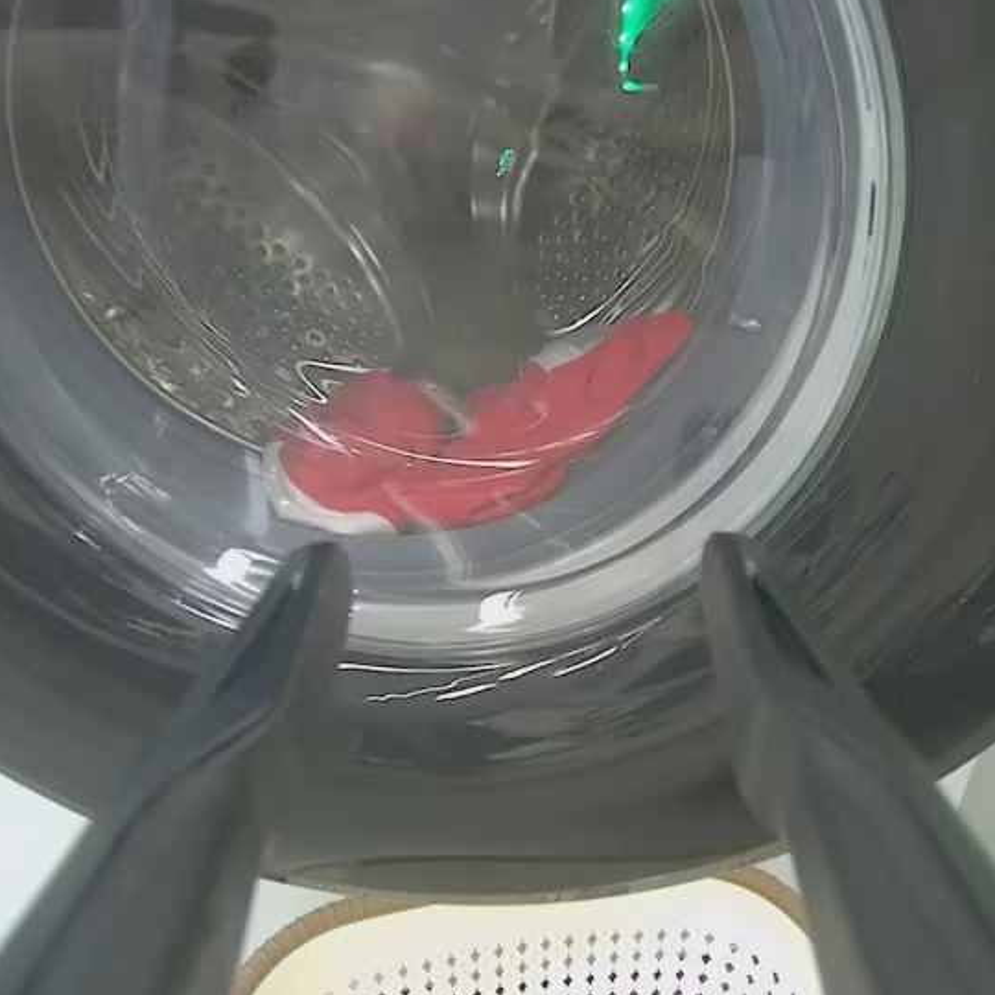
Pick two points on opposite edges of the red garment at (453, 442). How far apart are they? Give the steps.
Real size ≈ 15.5 cm
Endpoints: (288, 477), (625, 407)
Apparent size = √((625 − 288)² + (477 − 407)²) = 344 px
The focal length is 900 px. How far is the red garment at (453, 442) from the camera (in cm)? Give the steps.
Depth = focal length × real size ÷ apparent size = 900 × 15.5 ÷ 344 = 40.6 cm
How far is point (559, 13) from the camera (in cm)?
32.9
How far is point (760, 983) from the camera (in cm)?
47.5
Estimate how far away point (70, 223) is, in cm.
33.7
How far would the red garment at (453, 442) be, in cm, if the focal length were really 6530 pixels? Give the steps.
Depth = focal length × real size ÷ apparent size = 6530 × 15.5 ÷ 344 = 294.2 cm
